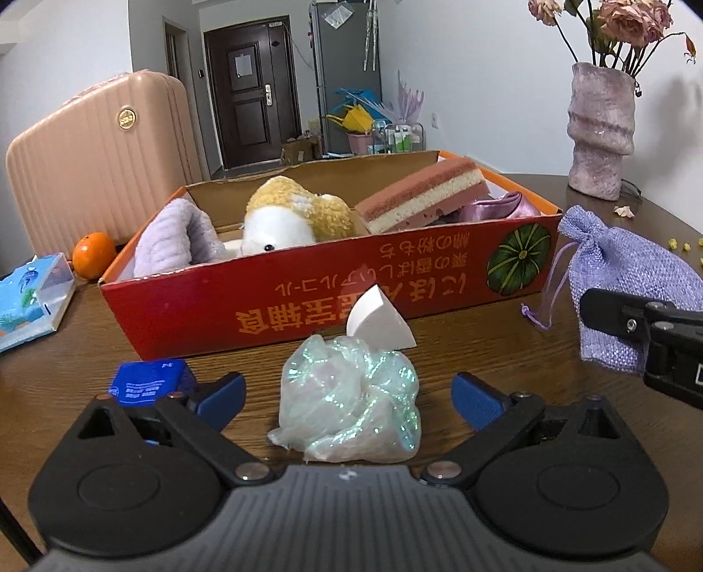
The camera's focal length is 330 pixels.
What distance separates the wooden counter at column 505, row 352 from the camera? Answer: Approx. 0.193 meters.
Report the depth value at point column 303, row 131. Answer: Approx. 4.140 meters.
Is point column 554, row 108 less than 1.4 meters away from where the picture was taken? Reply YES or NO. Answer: YES.
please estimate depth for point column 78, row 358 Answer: Approx. 0.212 meters.
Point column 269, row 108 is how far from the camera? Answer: Approx. 3.880 meters.
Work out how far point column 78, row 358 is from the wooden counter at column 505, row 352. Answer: Approx. 0.340 meters.
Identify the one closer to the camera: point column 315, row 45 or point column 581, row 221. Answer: Point column 581, row 221.
